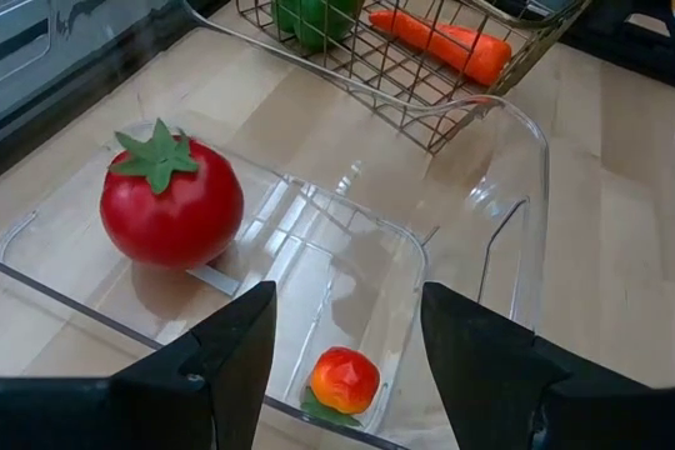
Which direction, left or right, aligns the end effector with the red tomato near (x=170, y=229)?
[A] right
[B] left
[B]
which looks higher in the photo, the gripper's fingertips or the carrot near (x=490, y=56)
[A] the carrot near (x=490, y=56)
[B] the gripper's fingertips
[A]
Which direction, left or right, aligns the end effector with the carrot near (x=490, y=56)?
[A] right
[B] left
[A]
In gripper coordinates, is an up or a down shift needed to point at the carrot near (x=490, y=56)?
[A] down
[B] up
[B]
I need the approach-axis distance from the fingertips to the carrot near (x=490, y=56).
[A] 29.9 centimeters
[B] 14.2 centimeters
[A]
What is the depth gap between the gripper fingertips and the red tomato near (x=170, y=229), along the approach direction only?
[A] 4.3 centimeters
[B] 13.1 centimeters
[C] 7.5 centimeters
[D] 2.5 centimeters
[C]
